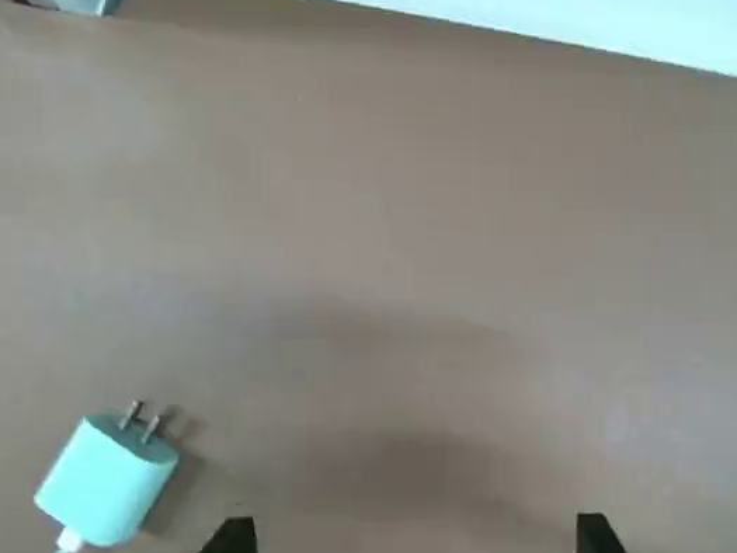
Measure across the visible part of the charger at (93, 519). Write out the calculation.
Actual size ~ 4.3 cm
Edges: (40, 487), (126, 539)
Size in the image = sqrt((126 - 40)**2 + (539 - 487)**2) = 100 px
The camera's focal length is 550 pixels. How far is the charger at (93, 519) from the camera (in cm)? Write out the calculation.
Depth = focal length * actual size / size in the image = 550 * 4.3 / 100 = 23.6 cm
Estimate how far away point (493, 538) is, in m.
0.245
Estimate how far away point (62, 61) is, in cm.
28.2
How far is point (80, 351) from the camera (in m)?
0.269
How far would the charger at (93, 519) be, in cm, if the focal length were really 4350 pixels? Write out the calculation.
Depth = focal length * actual size / size in the image = 4350 * 4.3 / 100 = 187.1 cm
